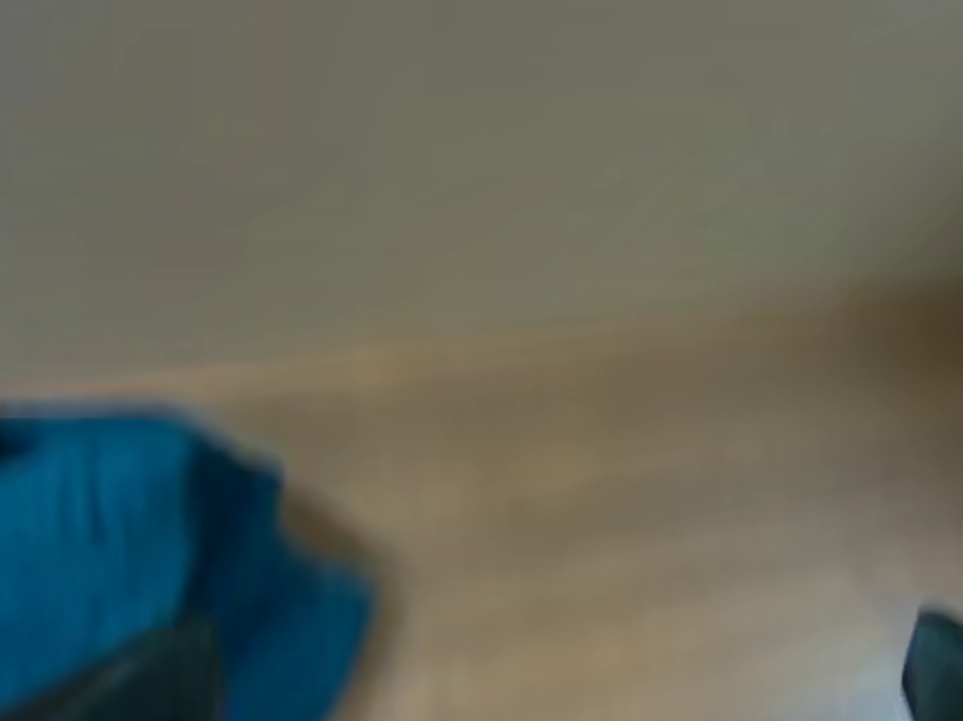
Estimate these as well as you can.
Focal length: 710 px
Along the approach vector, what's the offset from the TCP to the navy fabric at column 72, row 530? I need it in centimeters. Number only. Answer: 18.9
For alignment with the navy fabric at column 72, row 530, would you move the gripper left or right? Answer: left
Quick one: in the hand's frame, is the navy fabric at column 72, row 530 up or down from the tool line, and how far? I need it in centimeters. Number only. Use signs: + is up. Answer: -12.5
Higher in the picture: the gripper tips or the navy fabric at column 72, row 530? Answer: the navy fabric at column 72, row 530
